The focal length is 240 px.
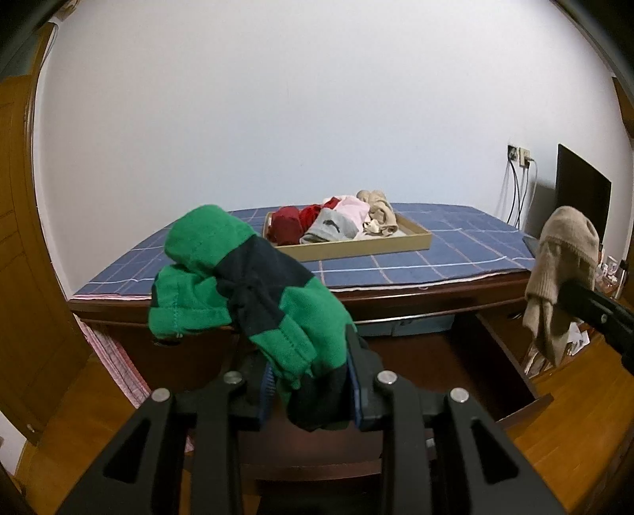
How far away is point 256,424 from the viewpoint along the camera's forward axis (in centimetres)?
6.3

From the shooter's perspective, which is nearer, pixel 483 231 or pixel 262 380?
pixel 262 380

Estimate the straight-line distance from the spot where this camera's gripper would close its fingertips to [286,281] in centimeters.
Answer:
4.6

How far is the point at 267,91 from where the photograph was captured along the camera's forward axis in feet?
2.169

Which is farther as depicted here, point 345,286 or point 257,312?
point 345,286

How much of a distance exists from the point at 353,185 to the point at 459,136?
521mm

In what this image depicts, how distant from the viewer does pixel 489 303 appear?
1.058 feet

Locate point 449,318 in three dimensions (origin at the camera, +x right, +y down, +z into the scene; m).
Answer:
(0.288, 0.100, 0.442)

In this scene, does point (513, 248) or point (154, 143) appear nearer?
point (513, 248)

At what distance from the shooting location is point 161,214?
2.726 feet

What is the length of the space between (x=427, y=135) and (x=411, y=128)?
0.074 m

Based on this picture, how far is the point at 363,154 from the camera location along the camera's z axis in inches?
30.80

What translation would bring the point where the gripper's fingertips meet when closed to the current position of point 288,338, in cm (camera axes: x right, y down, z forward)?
(-0.8, -1.0, -4.4)

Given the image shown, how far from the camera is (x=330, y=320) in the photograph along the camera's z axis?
0.093 meters

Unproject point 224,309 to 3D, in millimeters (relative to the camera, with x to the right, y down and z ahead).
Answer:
(-34, 15, 90)

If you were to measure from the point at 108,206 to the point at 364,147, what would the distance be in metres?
1.126

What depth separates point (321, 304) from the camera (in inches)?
3.73

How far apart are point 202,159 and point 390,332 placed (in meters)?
0.826

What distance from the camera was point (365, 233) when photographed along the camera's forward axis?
450mm

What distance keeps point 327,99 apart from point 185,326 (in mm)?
867

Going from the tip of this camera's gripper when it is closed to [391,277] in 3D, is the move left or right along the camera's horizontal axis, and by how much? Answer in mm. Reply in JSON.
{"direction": "right", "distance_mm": 111}

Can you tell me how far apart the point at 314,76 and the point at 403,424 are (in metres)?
0.929

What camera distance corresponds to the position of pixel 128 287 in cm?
32.3

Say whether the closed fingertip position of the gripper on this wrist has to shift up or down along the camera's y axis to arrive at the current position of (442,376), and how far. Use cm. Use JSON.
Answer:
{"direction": "down", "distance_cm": 14.8}

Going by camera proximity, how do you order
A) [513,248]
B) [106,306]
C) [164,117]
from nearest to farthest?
[106,306], [513,248], [164,117]

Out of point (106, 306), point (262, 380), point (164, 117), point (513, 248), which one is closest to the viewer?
point (262, 380)

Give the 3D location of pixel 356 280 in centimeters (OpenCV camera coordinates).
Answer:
(6.1, 1.2, 32.3)
